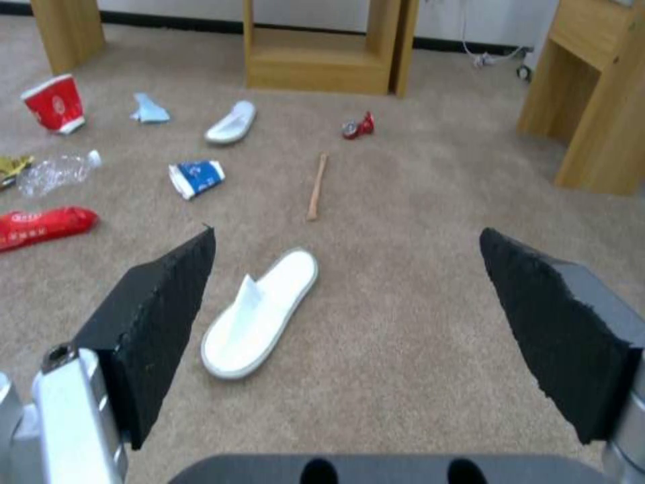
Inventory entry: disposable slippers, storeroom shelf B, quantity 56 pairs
Say the depth of the surface at (628, 160). Use cm. The surface at (628, 160) has a depth from the camera of 90.8 centimeters.
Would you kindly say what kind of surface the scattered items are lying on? A beige carpeted floor
Compute the depth of the white slipper located at (259, 316) in camera coordinates. Use cm. The white slipper located at (259, 316) appears at a camera distance of 55.2 centimeters.
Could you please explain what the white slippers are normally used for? Wearing on the feet indoors
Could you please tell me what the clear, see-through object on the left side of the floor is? A plastic bottle
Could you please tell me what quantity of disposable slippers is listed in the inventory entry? 56 pairs
Need depth of the surface at (248, 111) from the camera. Use cm. Looking through the camera, the surface at (248, 111) is about 106.9 centimeters away.
